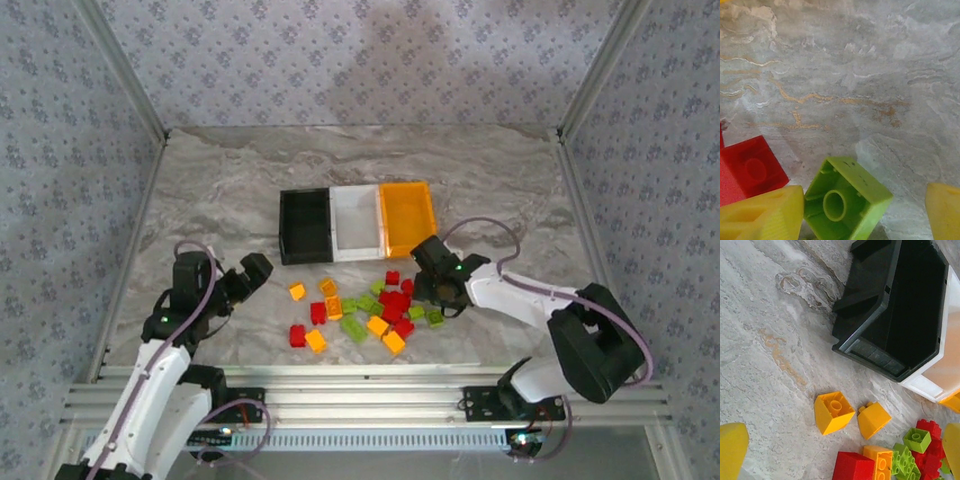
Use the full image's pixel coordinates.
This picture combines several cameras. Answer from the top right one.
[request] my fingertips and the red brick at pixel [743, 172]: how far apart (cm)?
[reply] 5.7 centimetres
